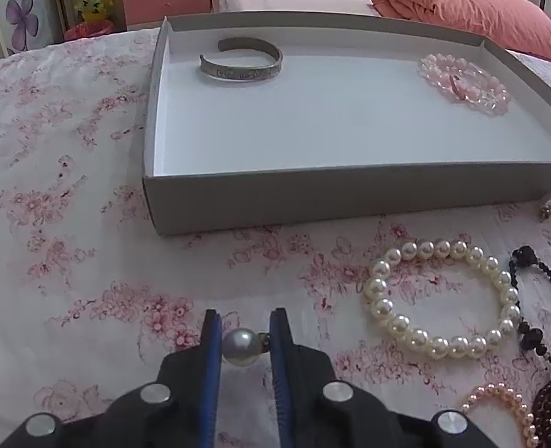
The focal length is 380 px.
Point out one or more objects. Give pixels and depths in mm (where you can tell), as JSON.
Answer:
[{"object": "pink bead bracelet", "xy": [465, 83]}, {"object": "pearl earring", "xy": [240, 348], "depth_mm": 116}, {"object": "shallow grey cardboard tray", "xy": [370, 196], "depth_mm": 167}, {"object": "engraved metal cuff", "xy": [242, 60]}, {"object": "white pearl bracelet", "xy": [444, 299]}]

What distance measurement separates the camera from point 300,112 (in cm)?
23.6

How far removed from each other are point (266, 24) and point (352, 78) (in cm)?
8.9

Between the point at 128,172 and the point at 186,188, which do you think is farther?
the point at 128,172

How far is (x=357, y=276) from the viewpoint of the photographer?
0.159 m

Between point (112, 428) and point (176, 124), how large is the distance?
0.621ft

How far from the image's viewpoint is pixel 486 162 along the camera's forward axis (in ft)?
0.531

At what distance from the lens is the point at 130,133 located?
0.702ft

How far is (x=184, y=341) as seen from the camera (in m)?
0.133

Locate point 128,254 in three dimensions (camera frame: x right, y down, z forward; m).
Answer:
(-0.065, 0.013, 0.157)

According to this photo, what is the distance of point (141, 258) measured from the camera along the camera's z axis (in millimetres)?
156

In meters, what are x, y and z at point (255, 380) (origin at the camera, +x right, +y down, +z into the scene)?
(-0.006, 0.056, 0.126)

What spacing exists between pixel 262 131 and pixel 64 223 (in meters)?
0.123

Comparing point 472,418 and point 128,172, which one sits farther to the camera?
point 128,172

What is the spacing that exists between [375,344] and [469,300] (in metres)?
0.054

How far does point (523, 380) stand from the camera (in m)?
0.127

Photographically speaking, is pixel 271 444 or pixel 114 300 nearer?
pixel 271 444

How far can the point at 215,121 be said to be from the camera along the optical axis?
223 mm
